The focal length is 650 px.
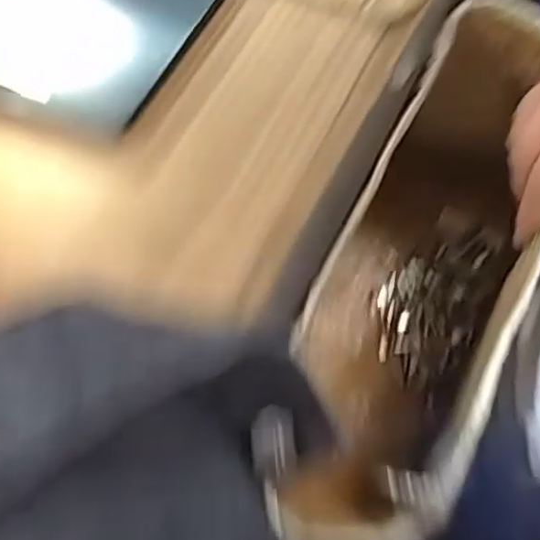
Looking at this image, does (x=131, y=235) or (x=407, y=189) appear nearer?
(x=131, y=235)

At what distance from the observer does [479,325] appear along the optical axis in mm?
490

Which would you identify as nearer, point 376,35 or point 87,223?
point 87,223

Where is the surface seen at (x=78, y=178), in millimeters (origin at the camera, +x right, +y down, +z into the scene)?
(-84, -42, 298)

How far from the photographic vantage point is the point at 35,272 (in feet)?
0.887

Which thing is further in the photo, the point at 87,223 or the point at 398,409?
the point at 398,409

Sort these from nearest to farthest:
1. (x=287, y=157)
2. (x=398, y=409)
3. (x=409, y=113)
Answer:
(x=287, y=157), (x=409, y=113), (x=398, y=409)

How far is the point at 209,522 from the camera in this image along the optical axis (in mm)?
202

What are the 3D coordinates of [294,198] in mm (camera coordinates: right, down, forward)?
(11, -33, 294)

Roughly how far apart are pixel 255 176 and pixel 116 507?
152 millimetres

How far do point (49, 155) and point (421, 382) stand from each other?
0.991ft

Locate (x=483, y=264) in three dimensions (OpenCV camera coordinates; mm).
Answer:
(167, -5, 494)

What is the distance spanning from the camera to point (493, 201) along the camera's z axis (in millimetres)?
510

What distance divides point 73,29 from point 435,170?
28.8 centimetres

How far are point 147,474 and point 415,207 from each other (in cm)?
36.6

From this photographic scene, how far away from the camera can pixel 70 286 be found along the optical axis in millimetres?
270

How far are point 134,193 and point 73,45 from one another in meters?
0.096

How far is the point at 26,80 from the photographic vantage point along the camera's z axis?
0.320 m

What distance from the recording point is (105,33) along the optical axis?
1.091 feet

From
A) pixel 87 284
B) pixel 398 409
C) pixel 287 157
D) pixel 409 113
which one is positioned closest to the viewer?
pixel 87 284

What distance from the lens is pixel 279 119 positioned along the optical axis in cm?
30.7

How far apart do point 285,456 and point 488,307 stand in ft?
0.959

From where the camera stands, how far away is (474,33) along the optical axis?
1.284 ft
